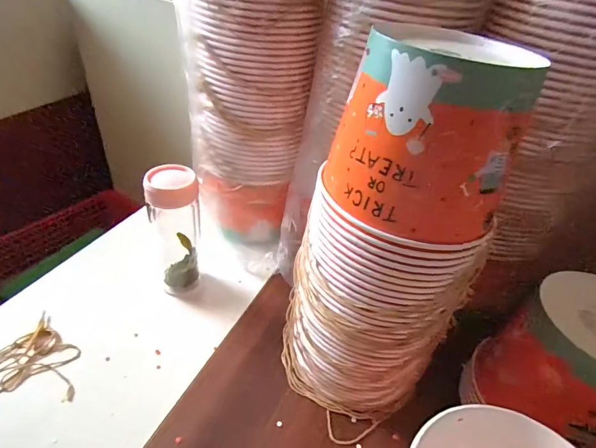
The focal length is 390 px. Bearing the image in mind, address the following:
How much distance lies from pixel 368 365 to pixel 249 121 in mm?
332

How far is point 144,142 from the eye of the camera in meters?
1.178

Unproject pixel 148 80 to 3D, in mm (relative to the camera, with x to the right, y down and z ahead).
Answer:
(-434, -414, 1120)

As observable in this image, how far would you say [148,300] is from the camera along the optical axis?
21.56 inches

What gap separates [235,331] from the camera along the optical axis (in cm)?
52.3

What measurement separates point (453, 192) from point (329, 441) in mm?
306

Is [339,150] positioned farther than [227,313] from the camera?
No

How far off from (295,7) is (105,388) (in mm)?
492

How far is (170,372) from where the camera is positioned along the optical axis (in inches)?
18.57

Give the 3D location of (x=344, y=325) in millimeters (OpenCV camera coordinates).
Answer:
(44, 97, 371)

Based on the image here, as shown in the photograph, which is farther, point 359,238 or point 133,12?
point 133,12

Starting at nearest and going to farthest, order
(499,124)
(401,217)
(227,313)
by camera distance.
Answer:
(499,124) → (401,217) → (227,313)

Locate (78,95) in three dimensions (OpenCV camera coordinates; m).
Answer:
(-0.564, -0.329, 0.992)

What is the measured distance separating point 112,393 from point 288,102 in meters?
0.410

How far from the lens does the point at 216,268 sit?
1.930 ft

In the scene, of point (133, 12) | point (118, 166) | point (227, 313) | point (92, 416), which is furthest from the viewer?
point (118, 166)

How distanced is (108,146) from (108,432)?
867mm

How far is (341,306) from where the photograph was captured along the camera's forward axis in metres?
0.367

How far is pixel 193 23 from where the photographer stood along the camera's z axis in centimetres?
46.3

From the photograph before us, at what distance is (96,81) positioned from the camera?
3.317 ft

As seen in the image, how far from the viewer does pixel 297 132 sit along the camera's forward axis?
53.4 cm

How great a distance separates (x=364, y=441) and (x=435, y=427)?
14.3cm
